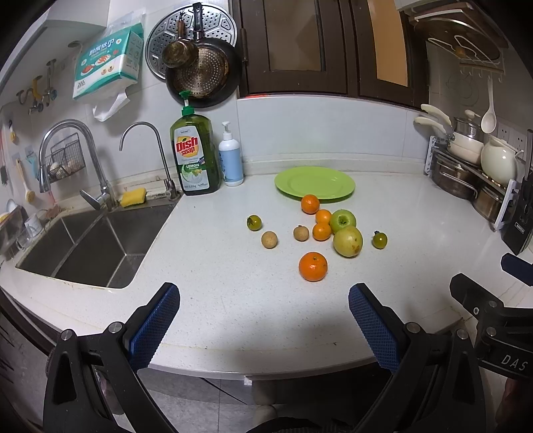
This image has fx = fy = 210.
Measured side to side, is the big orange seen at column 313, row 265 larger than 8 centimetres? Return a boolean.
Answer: false
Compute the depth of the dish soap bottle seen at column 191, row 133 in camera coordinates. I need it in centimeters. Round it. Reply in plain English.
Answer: The distance from the camera to the dish soap bottle seen at column 191, row 133 comes out to 46 centimetres.
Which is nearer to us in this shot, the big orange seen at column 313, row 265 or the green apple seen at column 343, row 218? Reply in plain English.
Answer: Looking at the big orange seen at column 313, row 265 and the green apple seen at column 343, row 218, what sits nearer the lens is the big orange.
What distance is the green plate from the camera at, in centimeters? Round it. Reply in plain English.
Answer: The distance from the camera to the green plate comes out to 55 centimetres.
